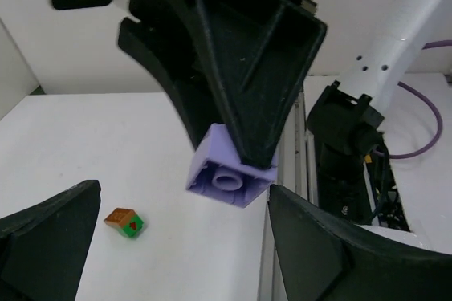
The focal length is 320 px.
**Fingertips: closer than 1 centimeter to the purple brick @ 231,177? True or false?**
False.

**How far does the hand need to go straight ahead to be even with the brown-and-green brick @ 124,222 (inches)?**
5.4

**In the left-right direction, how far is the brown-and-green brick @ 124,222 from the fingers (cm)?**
left: 9.9

